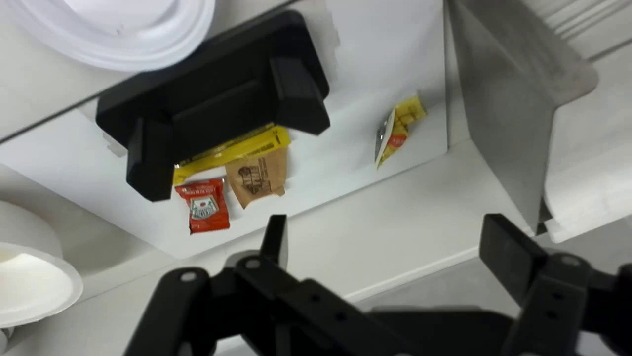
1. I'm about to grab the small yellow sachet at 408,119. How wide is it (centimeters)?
2.2 cm
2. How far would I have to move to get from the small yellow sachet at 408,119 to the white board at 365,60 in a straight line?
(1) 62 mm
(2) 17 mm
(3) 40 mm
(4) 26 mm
1
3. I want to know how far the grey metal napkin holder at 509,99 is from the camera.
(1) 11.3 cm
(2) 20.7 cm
2
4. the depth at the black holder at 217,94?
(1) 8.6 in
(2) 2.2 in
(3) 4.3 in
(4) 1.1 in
1
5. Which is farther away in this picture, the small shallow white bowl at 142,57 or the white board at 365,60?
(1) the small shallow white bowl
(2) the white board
2
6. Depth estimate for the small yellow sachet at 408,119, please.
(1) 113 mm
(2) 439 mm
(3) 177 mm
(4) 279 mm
4
